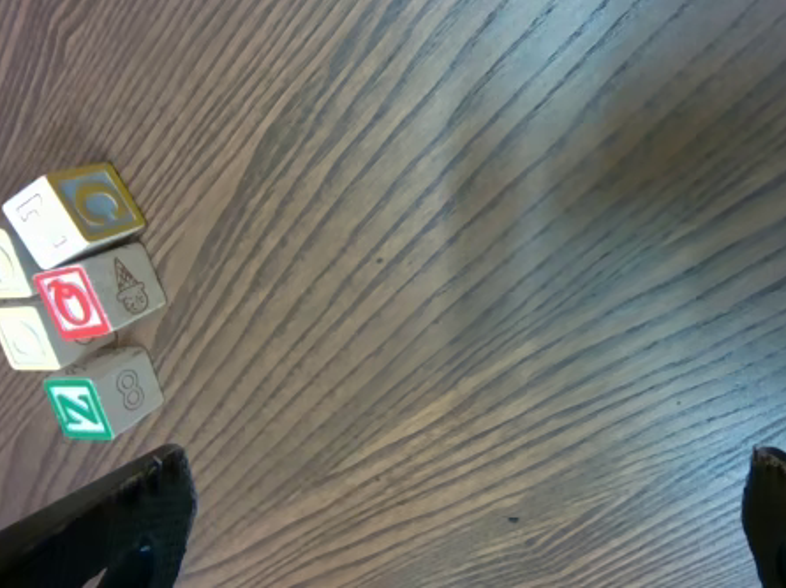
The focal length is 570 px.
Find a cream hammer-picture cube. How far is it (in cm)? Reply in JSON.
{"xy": [73, 212], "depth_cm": 21.3}
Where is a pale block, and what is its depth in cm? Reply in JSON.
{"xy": [104, 391], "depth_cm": 24.9}
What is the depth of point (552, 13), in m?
0.168
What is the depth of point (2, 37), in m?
0.229
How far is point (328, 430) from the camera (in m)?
0.250
